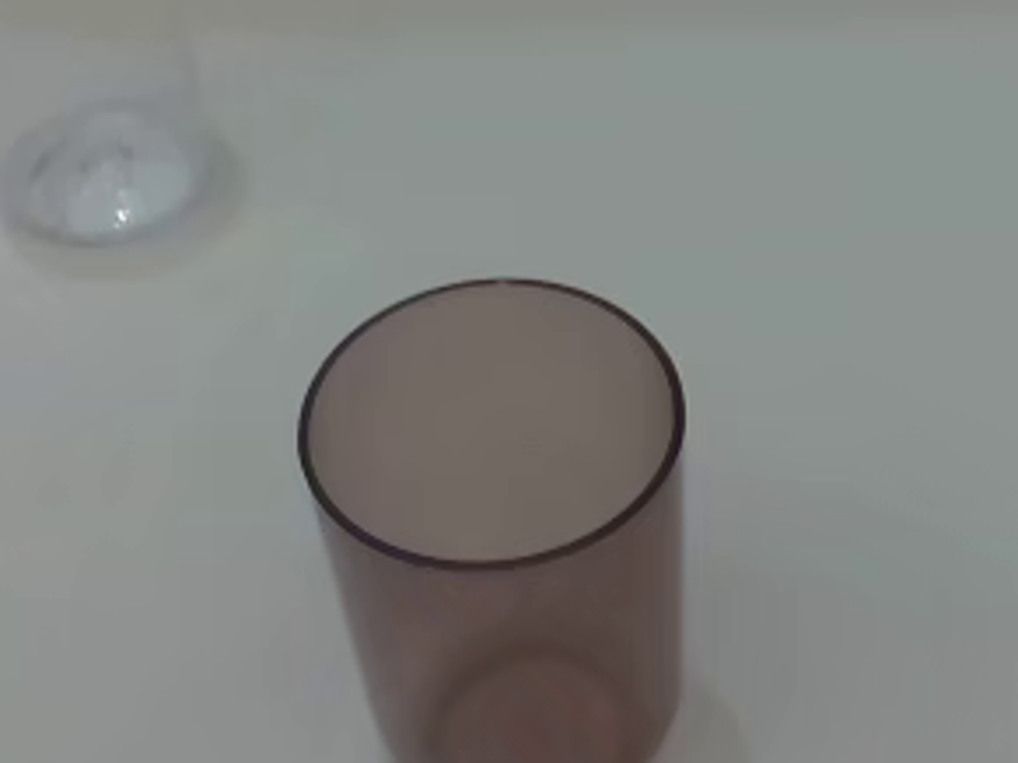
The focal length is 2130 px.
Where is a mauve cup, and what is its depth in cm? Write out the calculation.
Location: (491, 432)
Edge pixels: (330, 547), (680, 547)
Size in pixels = 680 − 330 = 350 px
Actual size ≈ 6.3 cm
Distance = focal length × actual size ÷ size in pixels = 2130 × 6.3 ÷ 350 = 38.3 cm
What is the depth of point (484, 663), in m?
0.376
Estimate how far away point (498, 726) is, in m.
0.392
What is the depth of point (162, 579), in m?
0.476
